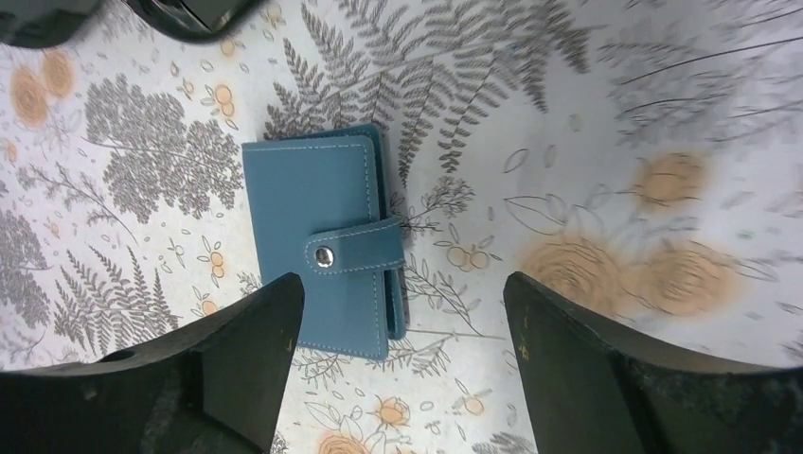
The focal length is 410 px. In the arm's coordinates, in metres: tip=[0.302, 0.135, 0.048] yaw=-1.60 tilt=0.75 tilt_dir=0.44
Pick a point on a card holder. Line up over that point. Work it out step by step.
Card holder: at (327, 234)
Spot straight below the gripper: (441, 251)
Offset right in the picture ≈ -0.045 m
Offset up in the picture ≈ 0.010 m
Picture right, in the arm's axes = (cos(yaw), sin(yaw)) = (cos(-1.60), sin(-1.60)) = (-0.029, -1.000)
Picture up, in the arm's axes = (-sin(yaw), cos(yaw)) = (1.000, -0.029)
Move = offset right · picture right + offset up · picture up = -0.045 · (-0.029, -1.000) + 0.010 · (1.000, -0.029) = (0.011, 0.045) m
New position = tip + move = (0.302, 0.135) + (0.011, 0.045) = (0.313, 0.180) m
Distance to move = √(0.011² + 0.045²) = 0.046 m
Lined up already (within 0.02 m)? 0.046 ≥ 0.02, so no
